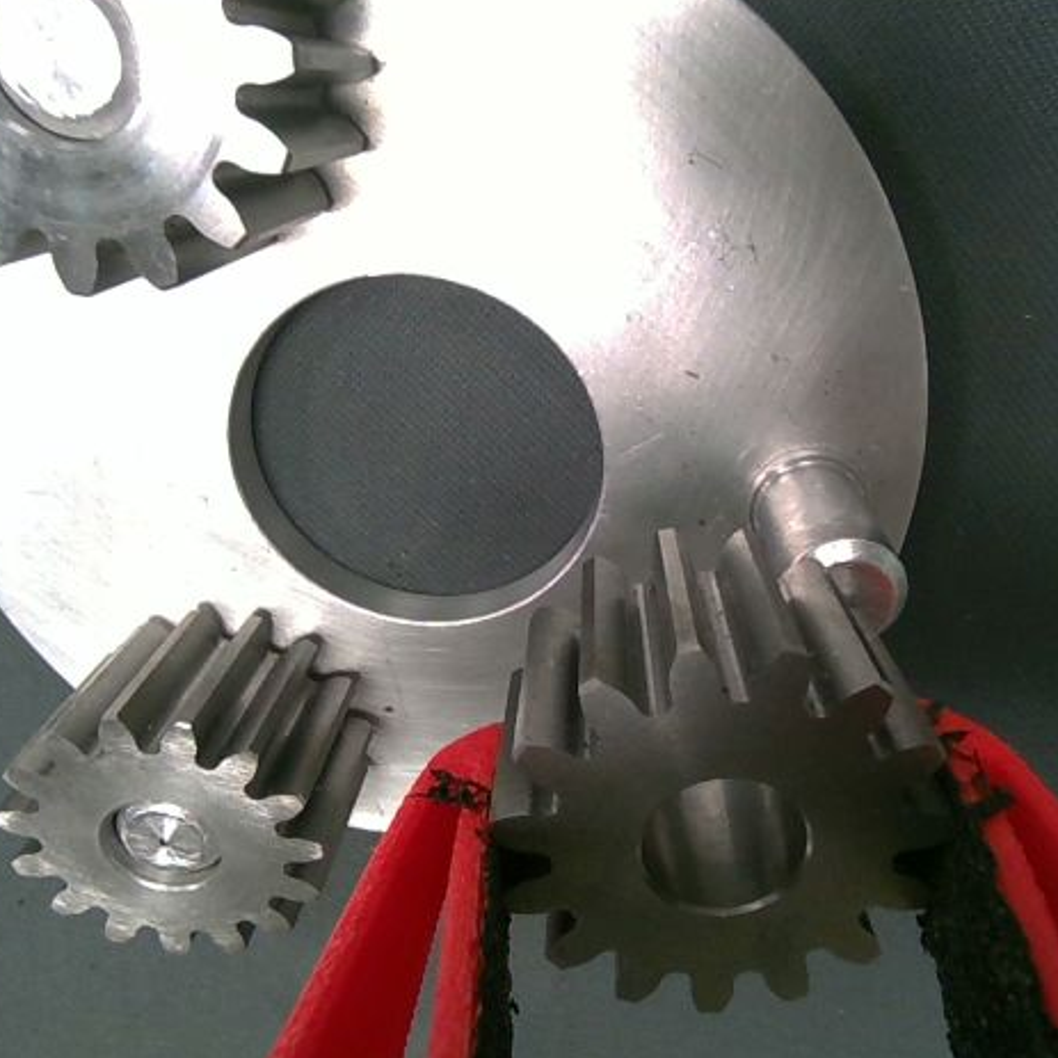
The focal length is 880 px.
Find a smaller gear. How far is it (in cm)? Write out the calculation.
Location: (183, 791)
Endpoints: (89, 678), (310, 900)
Apparent size = √((310 - 89)² + (900 - 678)²) = 313 px
Physical size ≈ 4.1 cm
Depth = focal length · physical size / apparent size = 880 · 4.1 / 313 = 11.5 cm
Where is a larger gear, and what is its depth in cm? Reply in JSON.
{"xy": [723, 755], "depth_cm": 7.3}
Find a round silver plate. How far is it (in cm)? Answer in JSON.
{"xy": [611, 156], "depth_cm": 10.4}
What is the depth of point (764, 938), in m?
0.081
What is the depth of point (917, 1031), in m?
0.177
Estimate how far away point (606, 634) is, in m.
0.079
